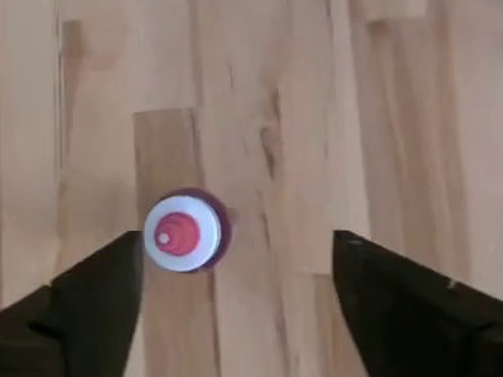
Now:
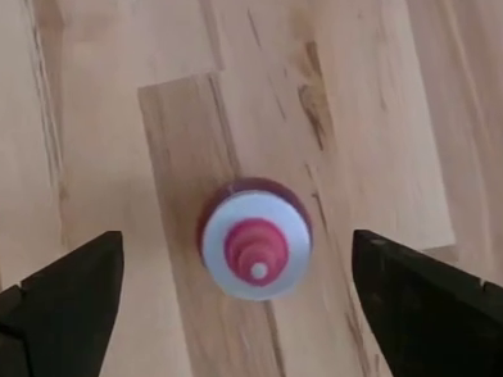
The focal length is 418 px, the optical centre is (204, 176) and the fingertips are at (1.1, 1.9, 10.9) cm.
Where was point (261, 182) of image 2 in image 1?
[220, 200]
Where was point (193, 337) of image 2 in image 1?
[148, 321]
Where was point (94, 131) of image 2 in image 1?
[94, 141]
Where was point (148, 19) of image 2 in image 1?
[149, 60]
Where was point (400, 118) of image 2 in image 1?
[339, 163]
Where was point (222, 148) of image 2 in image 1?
[194, 168]
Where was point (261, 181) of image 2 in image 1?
[220, 199]
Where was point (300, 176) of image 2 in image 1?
[253, 199]
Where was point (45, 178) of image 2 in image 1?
[50, 175]
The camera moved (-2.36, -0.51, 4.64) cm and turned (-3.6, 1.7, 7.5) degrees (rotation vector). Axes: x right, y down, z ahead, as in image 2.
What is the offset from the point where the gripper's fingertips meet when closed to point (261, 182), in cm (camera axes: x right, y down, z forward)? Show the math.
In image 1: (220, 200)
Lens distortion: small
Corrected for the turn = (220, 200) rotated by (3.6, -1.7, -7.5) degrees = (209, 172)
Disparity in x = 209 - 261 = -52 px
Pixels from centre = 209 - 204 = 5 px
Depth = (focal length × move right - pixels from centre × move ahead) / disparity = (418 × (-2.36) - 5 × 4.64) / (-52) = (-986.48 - 23.2) / (-52) = -1009.68 / (-52) = 19.4 cm
Right of the camera = (x - centre x) × depth / focal length = (261 - 204) × 19.4 / 418 = 2.6 cm
Down from the camera = (y - centre y) × depth / focal length = (182 - 176) × 19.4 / 418 = 0.3 cm
From the fingertips = (right, down, depth) - fingertips = (2.6, 0.3, 19.4) - (1.1, 1.9, 10.9) = (1.5, -1.6, 8.5) cm
Between the fingers? no
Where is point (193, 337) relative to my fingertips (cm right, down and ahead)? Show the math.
In image 1: (148, 321)
Lens distortion: small
Corrected for the turn = (148, 321) rotated by (3.6, -1.7, -7.5) degrees = (154, 299)
Disparity in x = 154 - 193 = -39 px
Pixels from centre = 154 - 204 = -50 px
Depth = (focal length × move right - pixels from centre × move ahead) / disparity = (418 × (-2.36) - (-50) × 4.64) / (-39) = (-986.48 - (-232)) / (-39) = -754.48 / (-39) = 19.3 cm
Right of the camera = (x - centre x) × depth / focal length = (193 - 204) × 19.3 / 418 = -0.5 cm
Down from the camera = (y - centre y) × depth / focal length = (337 - 176) × 19.3 / 418 = 7.4 cm
From the fingertips = (right, down, depth) - fingertips = (-0.5, 7.4, 19.3) - (1.1, 1.9, 10.9) = (-1.6, 5.5, 8.4) cm
Between the fingers? no
